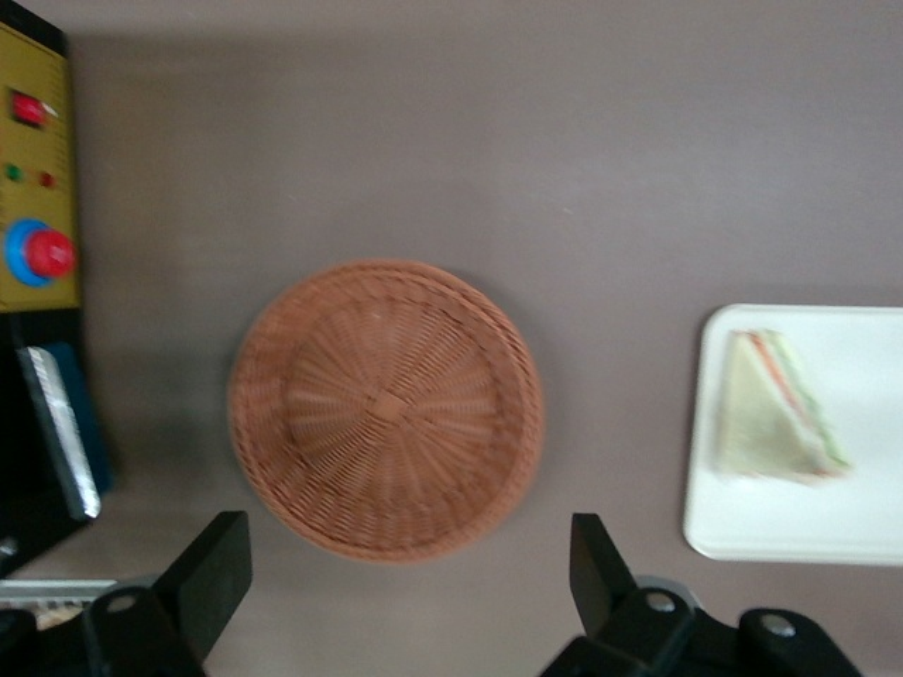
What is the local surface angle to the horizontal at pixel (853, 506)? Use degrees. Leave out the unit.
0
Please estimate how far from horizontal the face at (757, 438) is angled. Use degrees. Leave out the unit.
0
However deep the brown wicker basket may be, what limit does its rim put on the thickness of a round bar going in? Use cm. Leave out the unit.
27.4
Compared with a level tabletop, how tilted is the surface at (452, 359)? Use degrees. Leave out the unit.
0
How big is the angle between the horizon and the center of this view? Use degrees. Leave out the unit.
81
